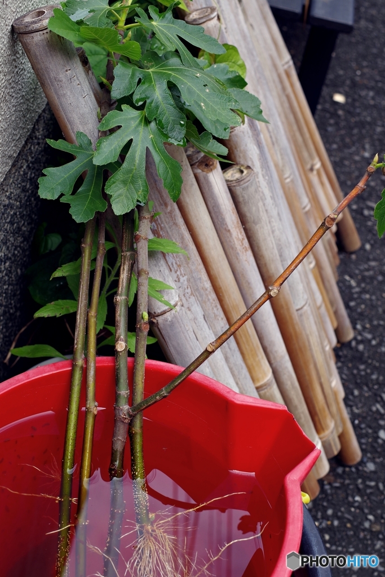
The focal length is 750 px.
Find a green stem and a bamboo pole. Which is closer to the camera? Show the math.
Green stem: at (140, 369), depth ≈ 84.4 cm
Bamboo pole: at (253, 289), depth ≈ 109.0 cm
Comparison: 84.4 < 109.0
Answer: green stem
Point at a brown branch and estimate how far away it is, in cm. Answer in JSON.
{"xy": [260, 302], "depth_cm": 78.9}
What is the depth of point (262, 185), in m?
1.090
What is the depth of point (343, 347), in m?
1.588
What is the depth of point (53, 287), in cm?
106.1
